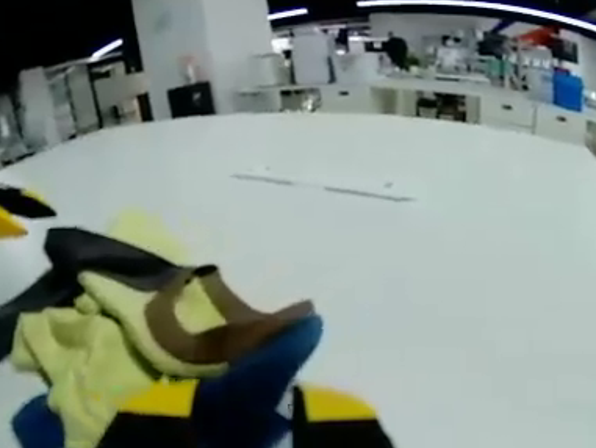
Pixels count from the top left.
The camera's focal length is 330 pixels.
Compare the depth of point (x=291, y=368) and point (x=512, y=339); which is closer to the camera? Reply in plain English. In the depth comparison of point (x=291, y=368) and point (x=512, y=339), the closer one is point (x=291, y=368).
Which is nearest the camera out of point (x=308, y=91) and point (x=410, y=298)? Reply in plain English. In the comparison between point (x=308, y=91) and point (x=410, y=298), the closer to the camera is point (x=410, y=298).
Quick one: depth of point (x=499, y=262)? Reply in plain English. Relative to the camera, point (x=499, y=262) sits at a depth of 27 cm.
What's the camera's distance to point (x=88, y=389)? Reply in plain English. Relative to the camera, point (x=88, y=389) sits at a depth of 14 cm.
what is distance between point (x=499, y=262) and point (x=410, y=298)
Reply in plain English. Measured in 3D, the distance from point (x=499, y=262) to point (x=410, y=298) is 11 cm.
